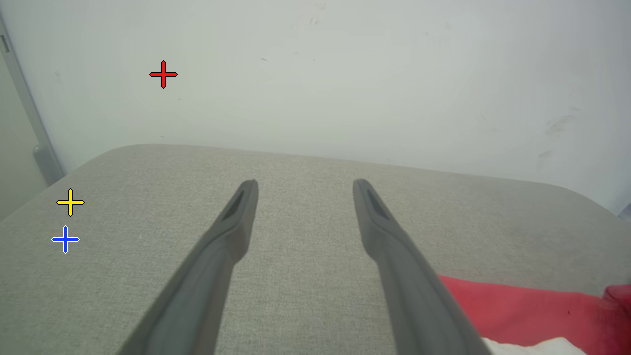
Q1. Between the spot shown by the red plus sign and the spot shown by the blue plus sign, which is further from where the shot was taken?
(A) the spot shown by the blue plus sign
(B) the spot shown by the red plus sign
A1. B

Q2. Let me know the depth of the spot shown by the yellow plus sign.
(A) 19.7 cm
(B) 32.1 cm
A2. B

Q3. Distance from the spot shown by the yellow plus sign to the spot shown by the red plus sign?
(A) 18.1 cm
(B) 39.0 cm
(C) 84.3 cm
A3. B

